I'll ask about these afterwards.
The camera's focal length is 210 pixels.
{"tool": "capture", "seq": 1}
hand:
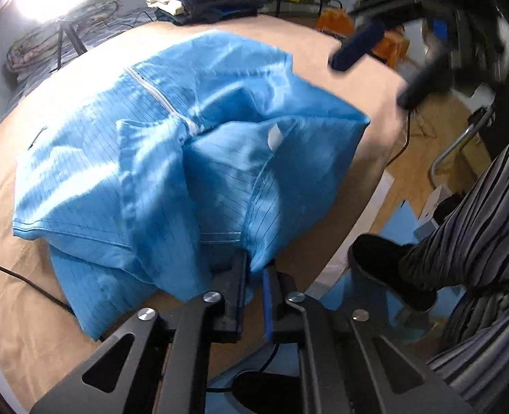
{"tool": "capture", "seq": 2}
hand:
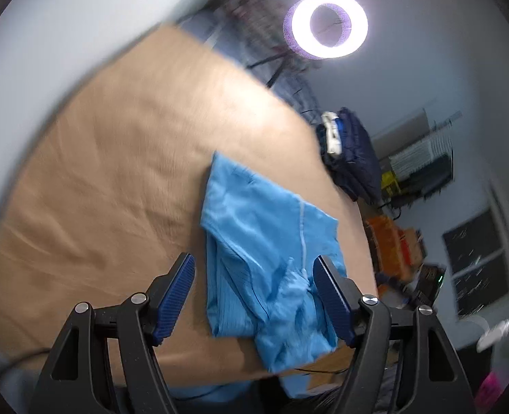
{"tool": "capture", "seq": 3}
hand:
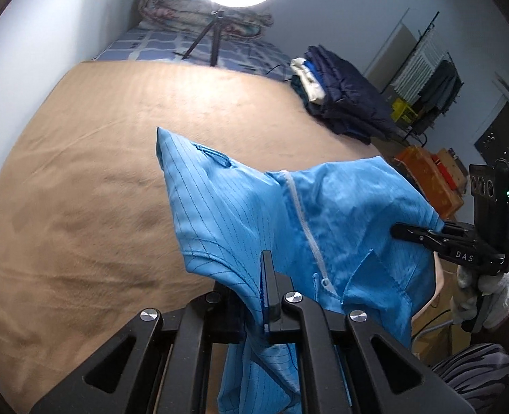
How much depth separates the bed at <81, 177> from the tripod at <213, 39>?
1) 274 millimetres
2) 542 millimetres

1) 274 millimetres

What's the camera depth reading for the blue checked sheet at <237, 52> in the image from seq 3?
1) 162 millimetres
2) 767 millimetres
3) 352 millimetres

2) 767 millimetres

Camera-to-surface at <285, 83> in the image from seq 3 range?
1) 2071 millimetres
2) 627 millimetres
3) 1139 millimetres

2) 627 millimetres

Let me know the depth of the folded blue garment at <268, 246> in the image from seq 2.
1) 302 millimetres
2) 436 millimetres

1) 302 millimetres

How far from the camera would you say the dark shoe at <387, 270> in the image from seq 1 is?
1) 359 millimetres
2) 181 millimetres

1) 359 millimetres

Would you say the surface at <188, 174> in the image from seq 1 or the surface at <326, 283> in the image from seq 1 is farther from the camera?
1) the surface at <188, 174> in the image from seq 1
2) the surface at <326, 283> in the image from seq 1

2) the surface at <326, 283> in the image from seq 1

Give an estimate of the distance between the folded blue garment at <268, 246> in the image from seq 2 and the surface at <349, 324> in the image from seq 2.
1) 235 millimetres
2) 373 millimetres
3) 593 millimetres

1) 235 millimetres

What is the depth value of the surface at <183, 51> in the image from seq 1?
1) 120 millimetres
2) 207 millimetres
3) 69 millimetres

2) 207 millimetres

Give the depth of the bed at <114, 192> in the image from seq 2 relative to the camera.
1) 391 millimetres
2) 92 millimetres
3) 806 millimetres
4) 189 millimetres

4) 189 millimetres

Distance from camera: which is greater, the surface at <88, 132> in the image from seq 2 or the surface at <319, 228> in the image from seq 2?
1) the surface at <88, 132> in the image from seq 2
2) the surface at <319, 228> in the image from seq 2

2) the surface at <319, 228> in the image from seq 2

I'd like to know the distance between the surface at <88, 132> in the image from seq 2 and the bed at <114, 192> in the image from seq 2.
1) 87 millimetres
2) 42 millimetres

1) 87 millimetres

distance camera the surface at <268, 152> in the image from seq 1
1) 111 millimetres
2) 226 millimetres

1) 111 millimetres

